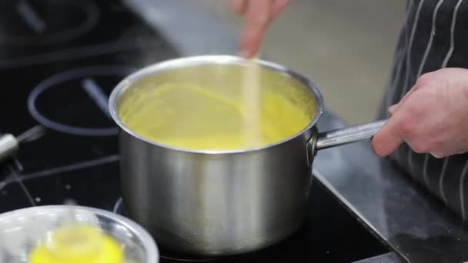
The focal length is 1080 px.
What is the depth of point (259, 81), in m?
1.141
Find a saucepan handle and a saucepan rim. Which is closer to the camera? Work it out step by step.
Saucepan handle: at (342, 137), depth ≈ 101.1 cm
Saucepan rim: at (212, 61), depth ≈ 113.4 cm
Comparison: 101.1 < 113.4
Closer: saucepan handle
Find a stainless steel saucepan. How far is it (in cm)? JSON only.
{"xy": [222, 178], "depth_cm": 96.7}
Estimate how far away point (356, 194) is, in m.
1.143
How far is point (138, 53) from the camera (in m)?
1.498
